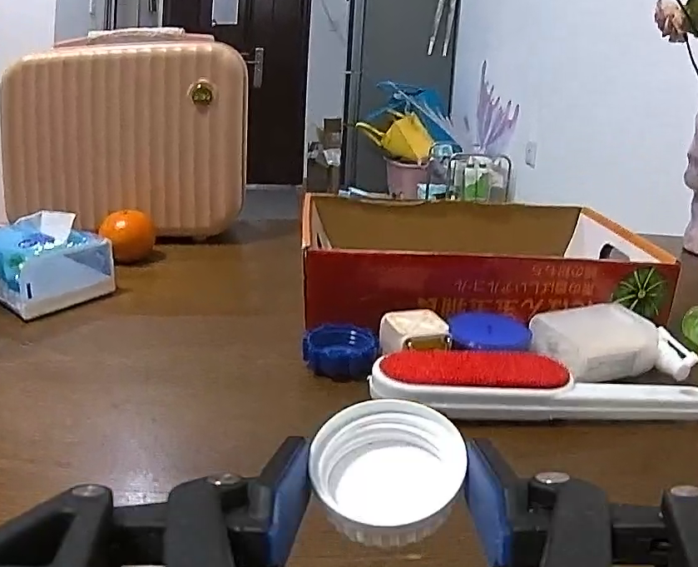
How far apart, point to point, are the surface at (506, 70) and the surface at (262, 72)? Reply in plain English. It comes to 9.4 ft.
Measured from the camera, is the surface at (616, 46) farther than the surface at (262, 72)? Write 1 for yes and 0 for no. 0
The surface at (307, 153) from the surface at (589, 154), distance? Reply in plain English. Just about 11.6 ft.
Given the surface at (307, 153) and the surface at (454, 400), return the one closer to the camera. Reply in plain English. I'd say the surface at (454, 400).
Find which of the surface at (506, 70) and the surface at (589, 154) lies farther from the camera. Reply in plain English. Probably the surface at (506, 70).
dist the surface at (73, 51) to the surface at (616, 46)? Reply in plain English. About 4.6 ft apart.
